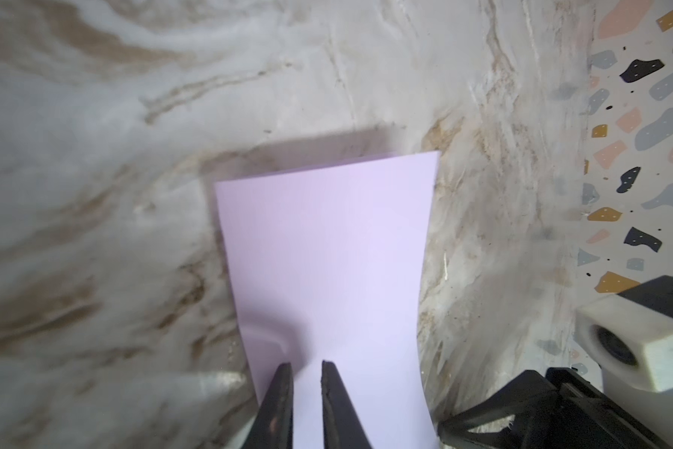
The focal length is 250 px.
In the plane normal to the approach direction, the tool must move to align with the lilac paper sheet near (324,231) by 0.8 centimeters right and 4.3 centimeters up.
Projected onto the approach axis, the distance from the fingertips to the lilac paper sheet comes to 3.0 centimeters.
